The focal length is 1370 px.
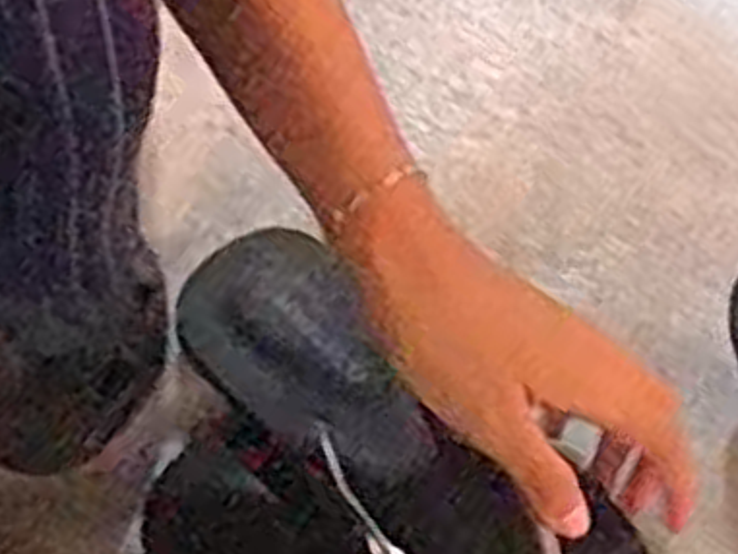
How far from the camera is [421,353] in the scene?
1.444ft

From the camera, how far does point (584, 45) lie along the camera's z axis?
602 mm

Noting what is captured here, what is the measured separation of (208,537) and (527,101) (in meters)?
0.226

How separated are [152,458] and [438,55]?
0.693 ft

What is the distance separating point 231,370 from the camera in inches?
21.48

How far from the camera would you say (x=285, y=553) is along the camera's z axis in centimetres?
52.7

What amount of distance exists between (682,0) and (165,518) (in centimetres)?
31.3

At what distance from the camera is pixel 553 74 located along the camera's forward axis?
1.963 ft

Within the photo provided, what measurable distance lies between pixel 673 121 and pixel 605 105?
0.030 metres

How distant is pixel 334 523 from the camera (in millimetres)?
528

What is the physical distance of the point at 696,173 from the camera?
1.892 ft

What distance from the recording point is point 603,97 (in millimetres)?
592

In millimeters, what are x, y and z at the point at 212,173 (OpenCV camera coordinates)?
(-65, -43, 606)

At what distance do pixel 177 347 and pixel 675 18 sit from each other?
258 millimetres

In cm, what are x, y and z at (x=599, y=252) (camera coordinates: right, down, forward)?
(9.6, -1.0, 57.0)

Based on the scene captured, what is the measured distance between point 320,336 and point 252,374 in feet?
0.100

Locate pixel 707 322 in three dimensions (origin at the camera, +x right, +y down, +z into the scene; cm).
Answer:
(13.9, 1.8, 55.3)

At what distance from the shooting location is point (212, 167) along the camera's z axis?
0.606 meters
